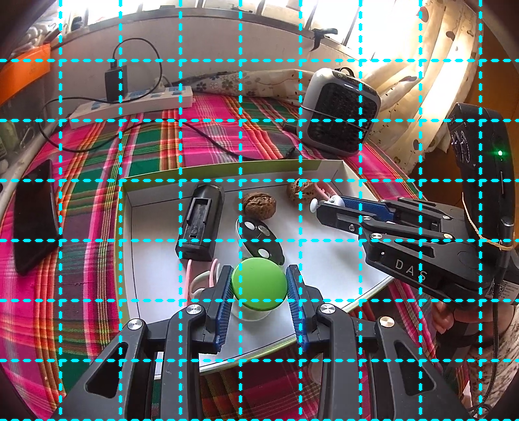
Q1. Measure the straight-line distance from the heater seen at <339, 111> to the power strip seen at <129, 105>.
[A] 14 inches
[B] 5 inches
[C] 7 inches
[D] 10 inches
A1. A

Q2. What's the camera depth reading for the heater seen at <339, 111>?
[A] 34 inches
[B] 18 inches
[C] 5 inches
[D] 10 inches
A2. D

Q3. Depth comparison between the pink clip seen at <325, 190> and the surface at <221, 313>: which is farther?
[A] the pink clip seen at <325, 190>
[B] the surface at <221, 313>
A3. A

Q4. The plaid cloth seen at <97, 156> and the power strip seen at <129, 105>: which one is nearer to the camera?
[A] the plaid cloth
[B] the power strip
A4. A

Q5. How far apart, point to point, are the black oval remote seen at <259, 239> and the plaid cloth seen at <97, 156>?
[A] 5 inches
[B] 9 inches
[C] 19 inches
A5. B

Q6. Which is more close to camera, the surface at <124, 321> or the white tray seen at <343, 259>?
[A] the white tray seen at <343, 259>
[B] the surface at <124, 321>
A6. B

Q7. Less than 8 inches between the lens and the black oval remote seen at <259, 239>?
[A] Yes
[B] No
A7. A

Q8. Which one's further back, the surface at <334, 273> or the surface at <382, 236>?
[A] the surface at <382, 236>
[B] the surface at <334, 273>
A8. B

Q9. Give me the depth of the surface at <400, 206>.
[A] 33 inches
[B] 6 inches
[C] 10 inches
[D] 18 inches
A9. B

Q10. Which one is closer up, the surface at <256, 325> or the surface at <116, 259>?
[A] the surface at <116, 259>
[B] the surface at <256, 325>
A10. A

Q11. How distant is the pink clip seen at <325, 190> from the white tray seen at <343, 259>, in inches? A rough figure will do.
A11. 3 inches.

